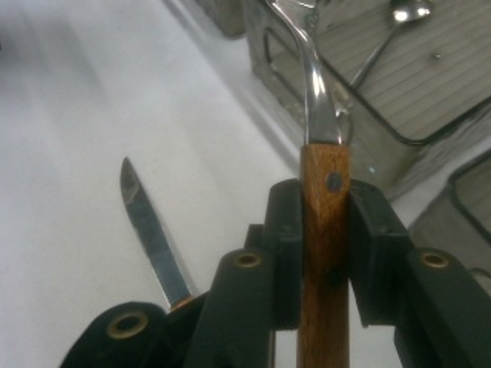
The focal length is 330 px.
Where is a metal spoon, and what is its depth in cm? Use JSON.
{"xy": [407, 16], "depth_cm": 28.3}
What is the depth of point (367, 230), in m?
0.07
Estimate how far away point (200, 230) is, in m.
0.20
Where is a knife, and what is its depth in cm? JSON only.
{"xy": [169, 272], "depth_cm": 18.8}
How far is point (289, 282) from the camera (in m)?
0.07
